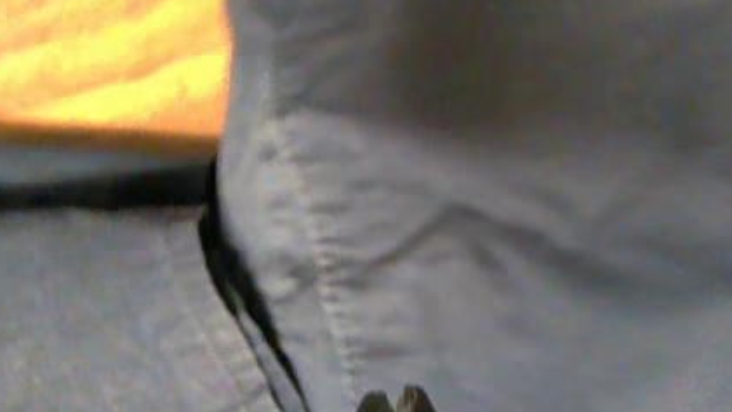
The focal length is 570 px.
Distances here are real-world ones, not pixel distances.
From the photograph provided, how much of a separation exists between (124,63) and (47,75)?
3.6cm

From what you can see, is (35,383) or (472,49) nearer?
(472,49)

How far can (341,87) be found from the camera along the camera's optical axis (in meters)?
0.217

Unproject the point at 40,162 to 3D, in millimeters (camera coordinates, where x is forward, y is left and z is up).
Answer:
(255, 143, 19)

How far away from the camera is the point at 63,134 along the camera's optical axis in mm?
257

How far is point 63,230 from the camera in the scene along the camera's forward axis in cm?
24.6

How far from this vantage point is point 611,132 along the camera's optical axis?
0.217 metres

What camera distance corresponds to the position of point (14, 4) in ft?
0.839

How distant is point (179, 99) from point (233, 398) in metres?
0.130

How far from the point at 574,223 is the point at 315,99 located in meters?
0.110

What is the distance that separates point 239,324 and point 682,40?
211 mm

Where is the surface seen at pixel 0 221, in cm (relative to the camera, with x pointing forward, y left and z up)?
(25.0, 15.8, -0.7)

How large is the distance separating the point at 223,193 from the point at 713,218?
7.77 inches

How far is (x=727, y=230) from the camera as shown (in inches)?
8.34

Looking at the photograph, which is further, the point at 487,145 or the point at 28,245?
the point at 28,245

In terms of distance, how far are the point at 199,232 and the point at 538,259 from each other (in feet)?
0.461

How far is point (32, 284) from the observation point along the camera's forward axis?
246mm

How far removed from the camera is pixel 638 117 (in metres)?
0.217

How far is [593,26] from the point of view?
21.4cm

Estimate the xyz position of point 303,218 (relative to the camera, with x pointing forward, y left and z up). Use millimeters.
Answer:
(223, 24, -5)
